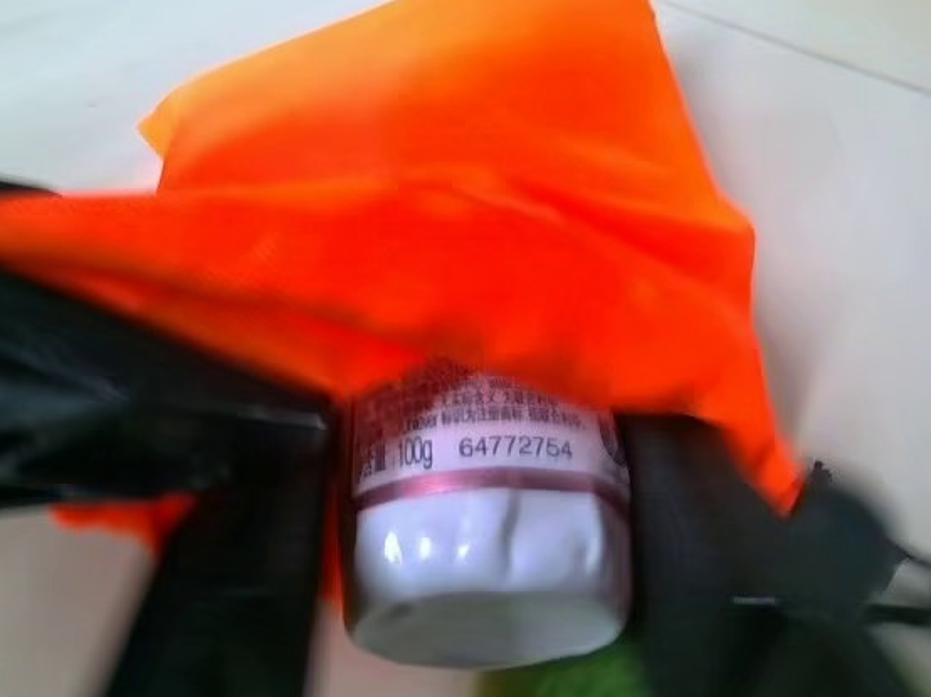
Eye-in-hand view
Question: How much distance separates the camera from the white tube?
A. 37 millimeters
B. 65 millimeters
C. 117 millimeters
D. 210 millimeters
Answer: B

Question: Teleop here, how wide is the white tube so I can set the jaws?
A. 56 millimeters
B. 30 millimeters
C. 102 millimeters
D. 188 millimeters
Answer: B

